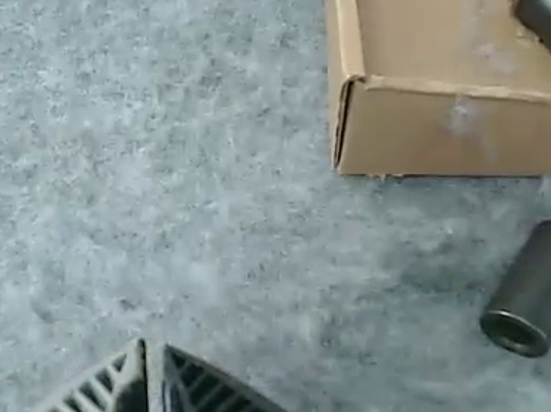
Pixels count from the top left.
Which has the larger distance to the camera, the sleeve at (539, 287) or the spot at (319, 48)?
the spot at (319, 48)

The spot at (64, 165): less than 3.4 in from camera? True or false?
false

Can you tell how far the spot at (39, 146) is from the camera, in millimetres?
208 mm

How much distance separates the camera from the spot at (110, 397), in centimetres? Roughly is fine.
10 cm

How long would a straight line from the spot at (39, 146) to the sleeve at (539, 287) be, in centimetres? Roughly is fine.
15 cm

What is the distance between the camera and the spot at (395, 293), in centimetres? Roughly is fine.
18 cm

